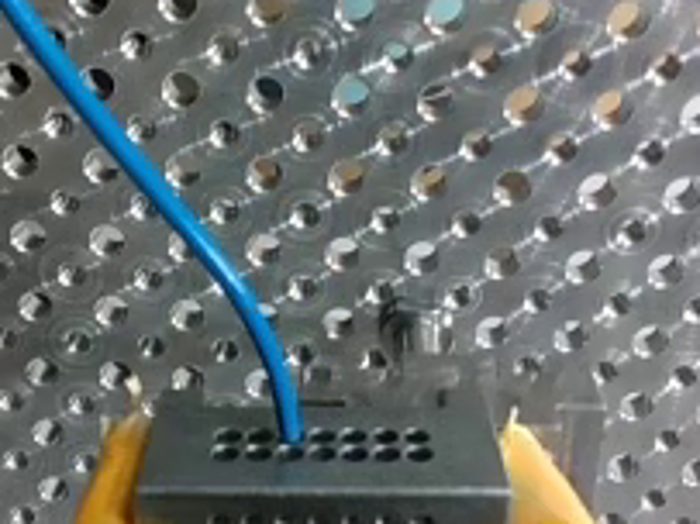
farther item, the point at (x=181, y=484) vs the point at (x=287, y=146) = point at (x=287, y=146)
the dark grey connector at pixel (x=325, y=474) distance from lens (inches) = 5
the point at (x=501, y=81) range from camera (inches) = 10
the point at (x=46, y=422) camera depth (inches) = 11
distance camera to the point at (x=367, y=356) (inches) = 11
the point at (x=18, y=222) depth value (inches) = 10
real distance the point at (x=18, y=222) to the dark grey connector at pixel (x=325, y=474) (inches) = 7
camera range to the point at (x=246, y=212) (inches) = 10
